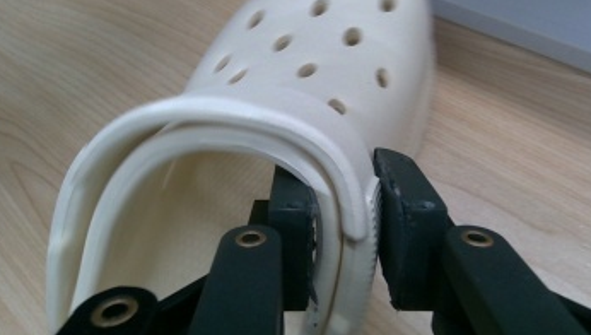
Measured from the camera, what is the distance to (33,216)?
0.207 m

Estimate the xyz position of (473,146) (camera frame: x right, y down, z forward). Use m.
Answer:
(0.086, -0.010, 0.174)

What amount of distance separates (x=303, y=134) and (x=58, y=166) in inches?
7.57

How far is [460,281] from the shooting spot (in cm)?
6.2

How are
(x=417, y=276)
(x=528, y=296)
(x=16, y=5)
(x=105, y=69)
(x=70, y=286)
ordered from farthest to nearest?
1. (x=16, y=5)
2. (x=105, y=69)
3. (x=70, y=286)
4. (x=417, y=276)
5. (x=528, y=296)

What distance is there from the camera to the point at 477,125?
17.8cm

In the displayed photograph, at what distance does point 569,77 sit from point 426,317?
0.139 meters

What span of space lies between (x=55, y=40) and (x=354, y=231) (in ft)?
0.902

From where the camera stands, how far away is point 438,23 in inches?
8.16

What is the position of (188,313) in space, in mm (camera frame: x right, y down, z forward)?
(-18, 25, 65)

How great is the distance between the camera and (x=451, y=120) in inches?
7.16

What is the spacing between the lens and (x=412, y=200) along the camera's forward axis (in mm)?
76

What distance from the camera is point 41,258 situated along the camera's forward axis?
19.6cm

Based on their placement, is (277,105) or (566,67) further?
(566,67)

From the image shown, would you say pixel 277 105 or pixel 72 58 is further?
pixel 72 58

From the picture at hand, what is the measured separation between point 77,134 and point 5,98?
7.0 centimetres

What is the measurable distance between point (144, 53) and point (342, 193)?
207mm

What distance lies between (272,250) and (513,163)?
5.73 inches

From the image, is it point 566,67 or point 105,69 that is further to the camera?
point 105,69

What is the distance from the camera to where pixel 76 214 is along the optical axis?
97mm

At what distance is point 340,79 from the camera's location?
119mm

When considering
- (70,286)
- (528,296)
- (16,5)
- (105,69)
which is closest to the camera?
(528,296)

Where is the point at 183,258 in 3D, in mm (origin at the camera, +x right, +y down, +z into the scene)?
(-53, 43, 180)
